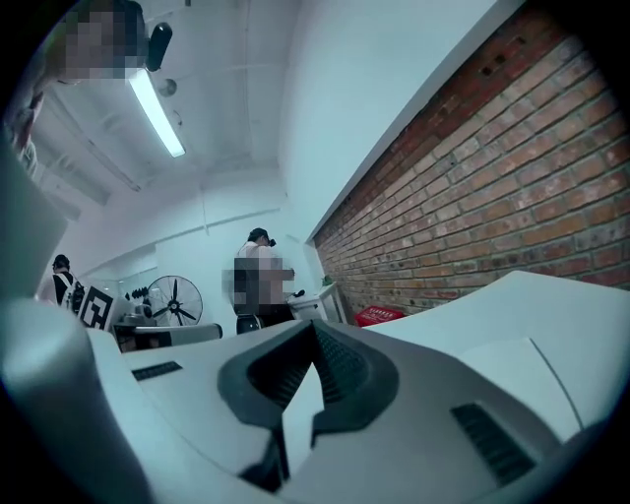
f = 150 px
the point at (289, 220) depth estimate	242.0 centimetres
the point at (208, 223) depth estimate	207.8 centimetres
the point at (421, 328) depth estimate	31.3 centimetres
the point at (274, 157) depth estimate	246.7 centimetres
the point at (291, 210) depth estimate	245.4 centimetres
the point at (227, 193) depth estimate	225.2 centimetres
